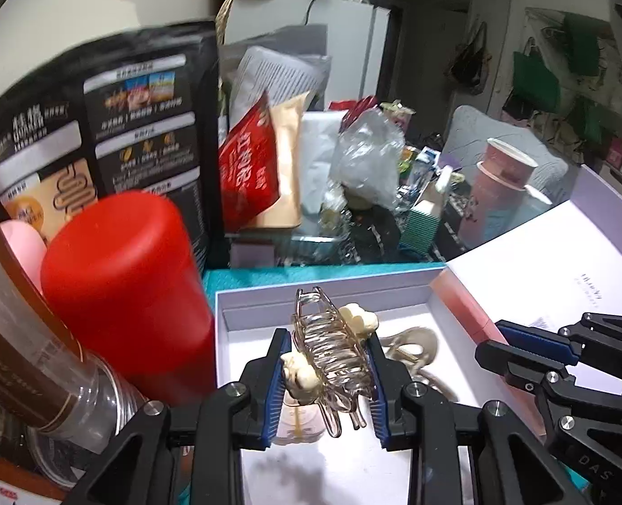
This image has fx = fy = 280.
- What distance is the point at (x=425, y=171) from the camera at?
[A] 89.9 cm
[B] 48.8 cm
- [B]
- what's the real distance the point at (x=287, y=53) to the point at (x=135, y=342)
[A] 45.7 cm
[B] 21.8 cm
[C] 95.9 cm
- [A]
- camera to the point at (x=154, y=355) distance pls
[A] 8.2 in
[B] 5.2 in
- [B]
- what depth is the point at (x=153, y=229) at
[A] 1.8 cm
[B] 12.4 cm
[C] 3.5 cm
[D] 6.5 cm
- [B]
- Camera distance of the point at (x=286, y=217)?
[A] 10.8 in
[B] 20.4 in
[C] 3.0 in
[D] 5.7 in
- [A]
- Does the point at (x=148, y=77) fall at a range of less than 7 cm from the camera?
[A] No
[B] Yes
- [A]
